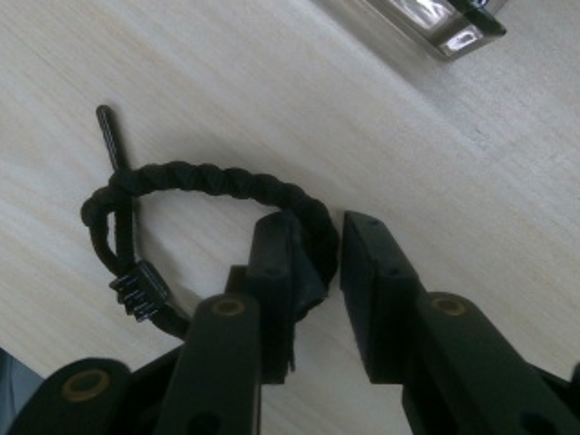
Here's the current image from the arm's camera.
(1) What is the distance between the camera and the surface at (x=332, y=318)? (Unit: centimeters) Tell me briefly.
Solution: Estimated at 12.1 cm.
(2) If you stretched a string from the surface at (x=394, y=144) straight to the surface at (x=209, y=24), how long would it be? (Unit: centimeters) Tell me briefly.
Solution: Close to 5.8 cm.
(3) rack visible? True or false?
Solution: False
(4) distance camera the pale wooden table @ (x=484, y=182)
(Unit: centimeters) Tell me briefly.
Solution: I'd estimate 10.9 cm.
